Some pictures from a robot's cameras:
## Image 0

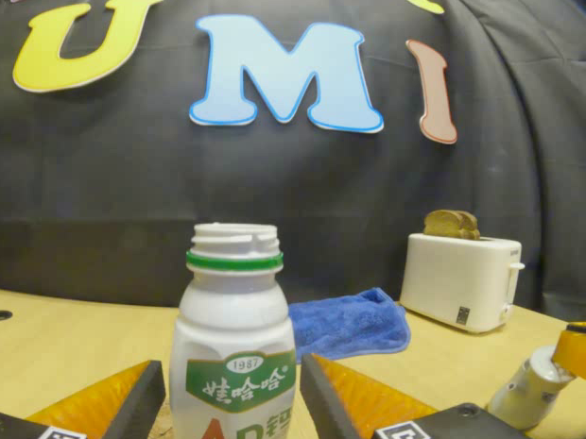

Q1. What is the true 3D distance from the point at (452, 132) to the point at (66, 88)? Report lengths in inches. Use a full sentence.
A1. From the point at (452, 132) to the point at (66, 88) it is 35.9 inches.

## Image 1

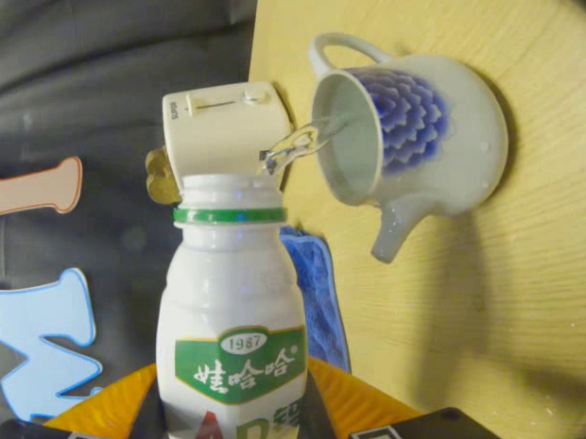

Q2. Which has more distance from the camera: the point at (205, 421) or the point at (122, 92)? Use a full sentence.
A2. Of the two, the point at (122, 92) and the point at (205, 421), the farther is the point at (122, 92).

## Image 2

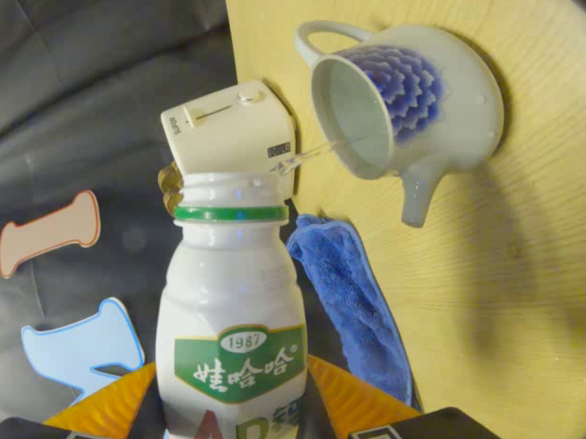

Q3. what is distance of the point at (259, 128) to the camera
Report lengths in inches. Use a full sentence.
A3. The point at (259, 128) is at a depth of 15.3 inches.

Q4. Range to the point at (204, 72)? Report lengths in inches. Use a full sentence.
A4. The point at (204, 72) is at a depth of 25.2 inches.

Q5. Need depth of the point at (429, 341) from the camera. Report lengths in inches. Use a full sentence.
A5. From the look of it, the point at (429, 341) is 11.4 inches from the camera.

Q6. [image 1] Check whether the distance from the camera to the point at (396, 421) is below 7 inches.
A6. yes

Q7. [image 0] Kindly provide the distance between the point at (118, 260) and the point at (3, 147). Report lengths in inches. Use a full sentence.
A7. The point at (118, 260) and the point at (3, 147) are 15.8 inches apart.

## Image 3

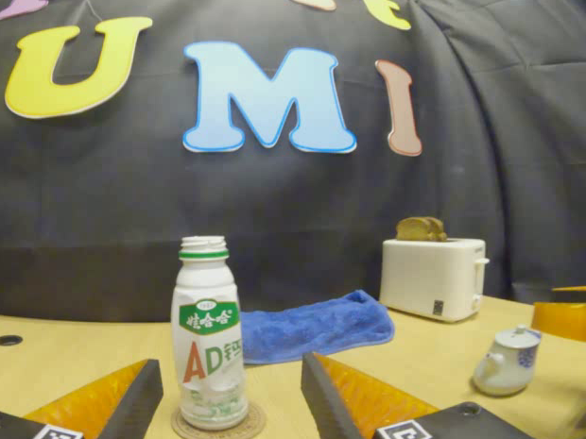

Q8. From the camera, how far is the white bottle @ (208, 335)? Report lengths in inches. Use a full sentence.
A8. Seen from the camera, the white bottle @ (208, 335) lies at a depth of 8.6 inches.

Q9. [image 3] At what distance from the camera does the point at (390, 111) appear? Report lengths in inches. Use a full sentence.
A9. The point at (390, 111) is at a depth of 30.5 inches.

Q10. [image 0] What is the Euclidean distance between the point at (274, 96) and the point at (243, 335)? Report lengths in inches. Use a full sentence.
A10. The distance of the point at (274, 96) from the point at (243, 335) is about 21.8 inches.

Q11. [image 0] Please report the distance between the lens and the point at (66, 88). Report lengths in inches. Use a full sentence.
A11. From the look of it, the point at (66, 88) is 17.3 inches from the camera.

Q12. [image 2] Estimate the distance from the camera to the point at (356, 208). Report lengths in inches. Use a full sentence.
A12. The point at (356, 208) lies at roughly 14.7 inches from the camera.

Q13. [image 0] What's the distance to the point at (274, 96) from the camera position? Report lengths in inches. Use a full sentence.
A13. From the look of it, the point at (274, 96) is 21.9 inches from the camera.

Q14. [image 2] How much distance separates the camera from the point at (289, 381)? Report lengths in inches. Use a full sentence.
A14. The distance between the camera and the point at (289, 381) comes out to 3.9 inches.

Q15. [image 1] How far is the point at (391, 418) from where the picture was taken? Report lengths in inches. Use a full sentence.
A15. Looking through the camera, the point at (391, 418) is about 2.9 inches away.

